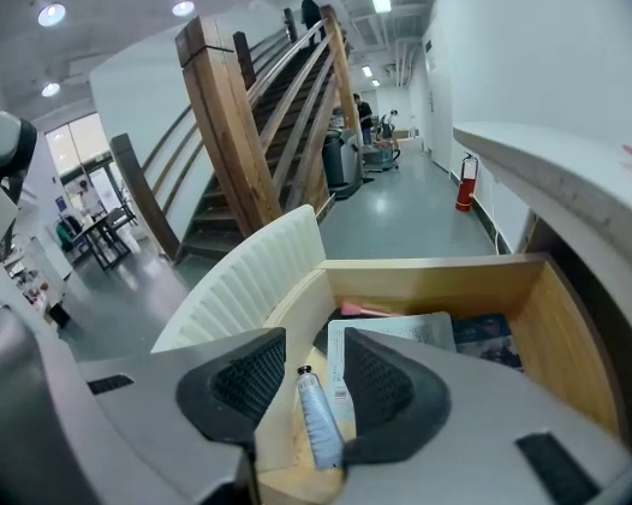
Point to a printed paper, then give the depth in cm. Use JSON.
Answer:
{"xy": [397, 326], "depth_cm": 19.6}

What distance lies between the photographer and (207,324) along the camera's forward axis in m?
0.113

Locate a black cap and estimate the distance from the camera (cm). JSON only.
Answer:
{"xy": [304, 370], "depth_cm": 20.7}

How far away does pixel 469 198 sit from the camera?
4.043 ft

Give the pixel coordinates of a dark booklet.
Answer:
(487, 337)

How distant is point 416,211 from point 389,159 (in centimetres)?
152.3

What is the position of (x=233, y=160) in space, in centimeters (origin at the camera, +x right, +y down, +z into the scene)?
(-30.5, -33.8, 58.8)

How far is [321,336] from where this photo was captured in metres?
0.236

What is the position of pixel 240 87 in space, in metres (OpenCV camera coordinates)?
(-0.285, -0.622, 0.502)

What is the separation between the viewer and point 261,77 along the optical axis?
2.155 feet

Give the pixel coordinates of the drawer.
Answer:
[548,325]

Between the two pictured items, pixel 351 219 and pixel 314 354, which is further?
pixel 351 219

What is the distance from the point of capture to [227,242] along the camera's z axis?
144.9cm

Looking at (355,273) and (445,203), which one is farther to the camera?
(445,203)

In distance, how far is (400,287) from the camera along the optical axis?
191 mm

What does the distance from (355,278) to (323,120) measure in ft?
6.119

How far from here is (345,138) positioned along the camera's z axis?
1.686 m

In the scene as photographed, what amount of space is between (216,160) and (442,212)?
5.608 ft

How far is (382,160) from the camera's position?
2530 mm

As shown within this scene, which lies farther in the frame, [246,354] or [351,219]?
[351,219]

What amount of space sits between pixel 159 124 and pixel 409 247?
8.415ft
